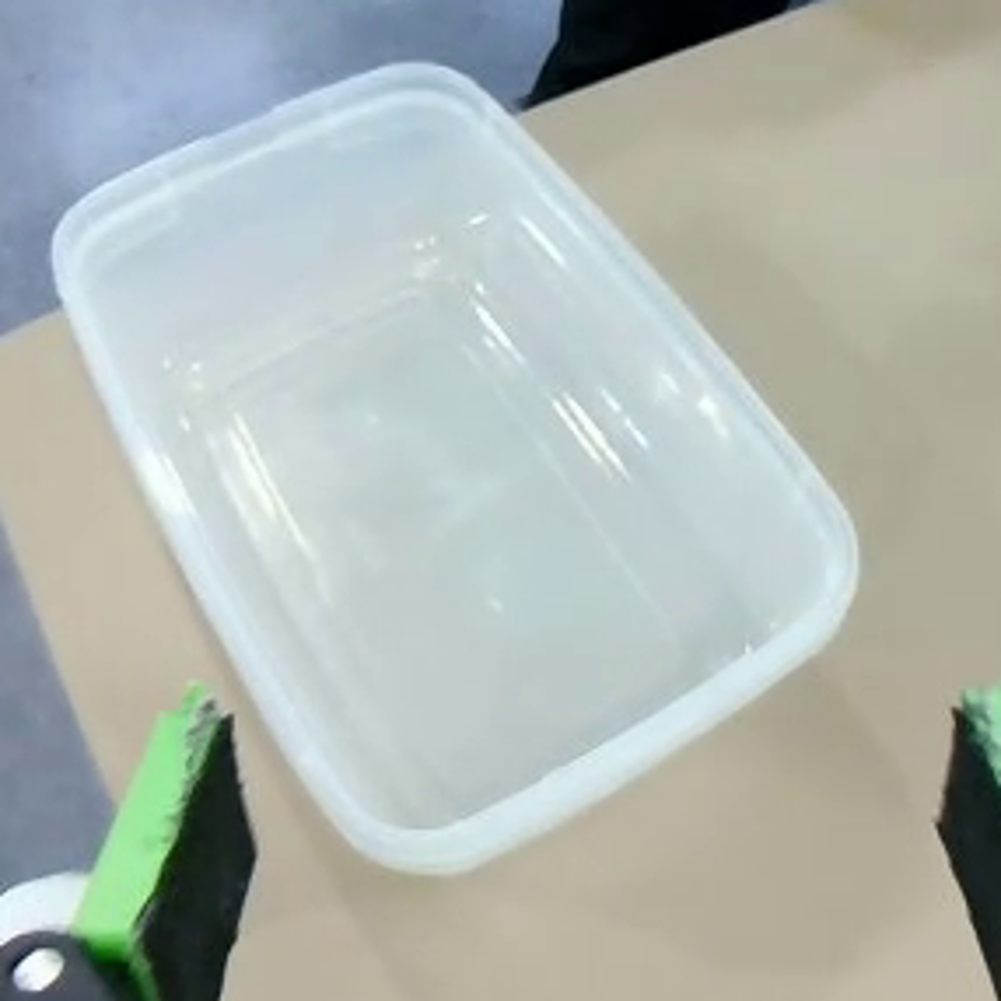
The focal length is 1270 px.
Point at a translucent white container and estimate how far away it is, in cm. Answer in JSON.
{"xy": [498, 533], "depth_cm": 56.5}
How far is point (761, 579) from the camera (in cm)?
49.8
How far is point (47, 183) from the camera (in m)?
1.89
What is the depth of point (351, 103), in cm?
56.5
